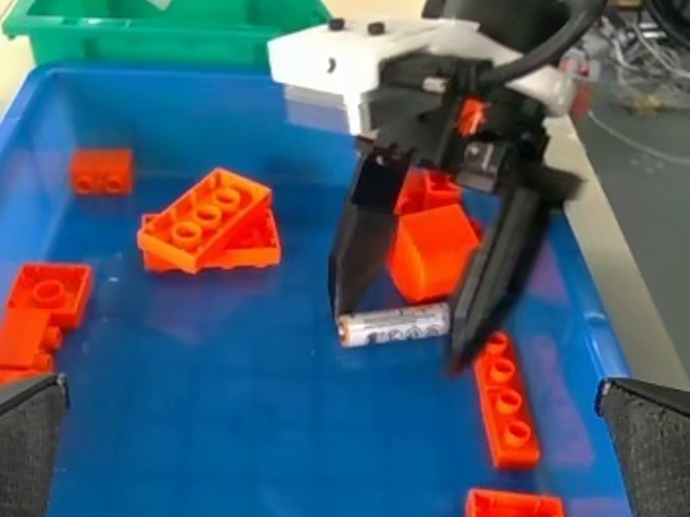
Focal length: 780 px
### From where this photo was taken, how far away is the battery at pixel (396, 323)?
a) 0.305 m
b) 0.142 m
a

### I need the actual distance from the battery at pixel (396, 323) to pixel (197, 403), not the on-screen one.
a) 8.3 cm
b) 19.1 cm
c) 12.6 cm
a

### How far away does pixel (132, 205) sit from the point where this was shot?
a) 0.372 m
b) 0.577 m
a

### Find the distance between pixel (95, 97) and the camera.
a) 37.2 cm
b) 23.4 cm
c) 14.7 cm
a

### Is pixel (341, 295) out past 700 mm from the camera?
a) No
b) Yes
a

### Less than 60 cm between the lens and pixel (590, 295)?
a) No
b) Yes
b

